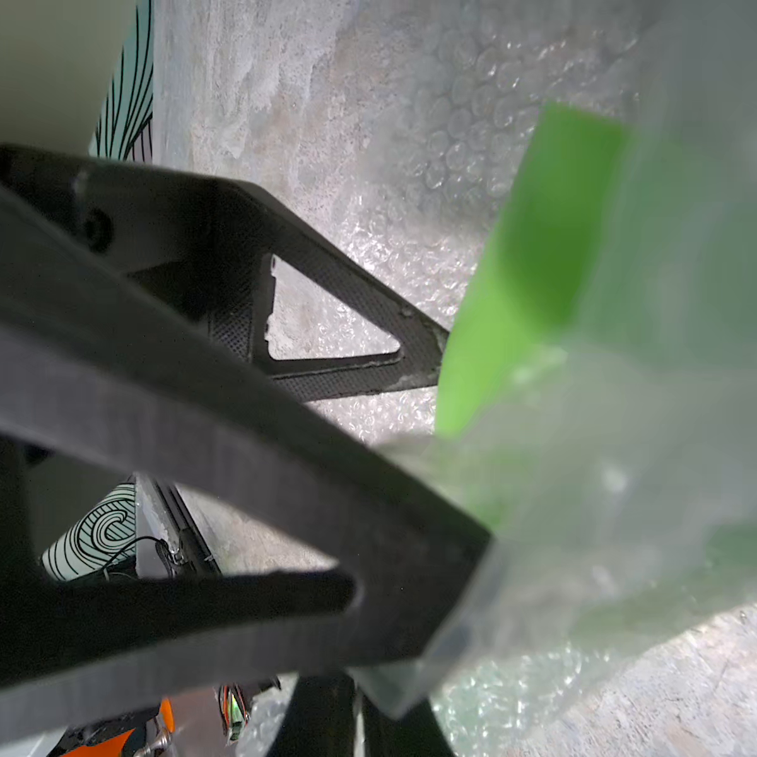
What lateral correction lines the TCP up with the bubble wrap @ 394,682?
Right: 7 mm.
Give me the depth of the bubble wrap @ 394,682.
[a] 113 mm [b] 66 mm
b
